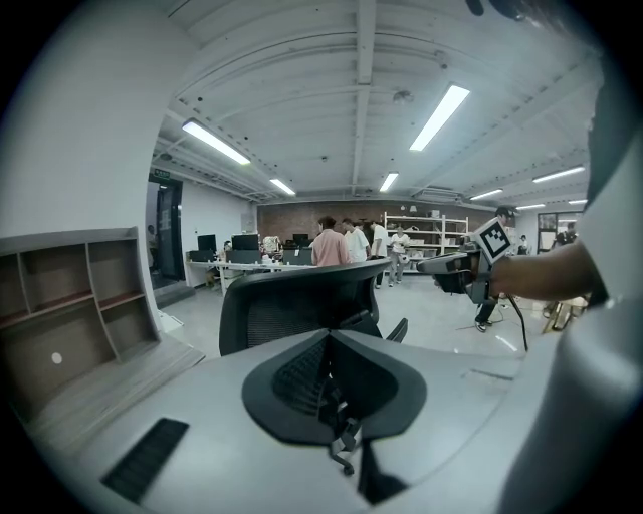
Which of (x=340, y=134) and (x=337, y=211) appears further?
(x=337, y=211)

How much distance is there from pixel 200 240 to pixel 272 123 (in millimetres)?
3005

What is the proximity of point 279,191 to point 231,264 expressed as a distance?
10.783 ft

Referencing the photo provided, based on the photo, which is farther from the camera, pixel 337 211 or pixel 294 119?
pixel 337 211

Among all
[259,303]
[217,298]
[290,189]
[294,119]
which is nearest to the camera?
[259,303]

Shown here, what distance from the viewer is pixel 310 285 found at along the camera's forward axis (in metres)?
0.195

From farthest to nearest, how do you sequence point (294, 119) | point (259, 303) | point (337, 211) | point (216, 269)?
point (337, 211) > point (216, 269) > point (294, 119) > point (259, 303)

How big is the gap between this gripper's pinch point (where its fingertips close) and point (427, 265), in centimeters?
27.9

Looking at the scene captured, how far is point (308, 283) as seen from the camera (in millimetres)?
192

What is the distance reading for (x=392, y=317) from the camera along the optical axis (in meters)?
2.208

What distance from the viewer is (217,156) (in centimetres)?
241.4

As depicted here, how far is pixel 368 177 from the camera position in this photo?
3.891 m

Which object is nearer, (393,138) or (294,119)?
(294,119)

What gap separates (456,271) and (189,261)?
4650 millimetres

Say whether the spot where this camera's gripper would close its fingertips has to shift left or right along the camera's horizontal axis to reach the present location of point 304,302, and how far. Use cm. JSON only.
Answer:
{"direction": "left", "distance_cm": 3.4}

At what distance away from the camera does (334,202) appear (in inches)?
194.78

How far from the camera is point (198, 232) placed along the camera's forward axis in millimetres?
3481

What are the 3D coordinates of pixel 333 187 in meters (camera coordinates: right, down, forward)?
(0.315, -2.213, 4.524)

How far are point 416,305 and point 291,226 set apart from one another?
4.465 metres

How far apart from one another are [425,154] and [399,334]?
11.985ft

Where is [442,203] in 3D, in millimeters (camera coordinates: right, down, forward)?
(4046, -1832, 4205)

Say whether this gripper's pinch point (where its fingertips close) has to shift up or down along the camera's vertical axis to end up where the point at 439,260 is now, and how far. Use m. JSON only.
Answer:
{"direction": "up", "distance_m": 0.046}

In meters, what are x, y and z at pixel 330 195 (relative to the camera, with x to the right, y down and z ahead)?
(0.237, -2.108, 4.928)

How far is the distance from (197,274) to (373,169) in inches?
209.90

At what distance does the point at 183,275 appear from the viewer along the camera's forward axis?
10.212 feet

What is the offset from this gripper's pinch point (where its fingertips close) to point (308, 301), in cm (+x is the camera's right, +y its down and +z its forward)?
(-2.8, 1.0, 10.0)

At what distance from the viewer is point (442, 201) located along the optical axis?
13.734ft
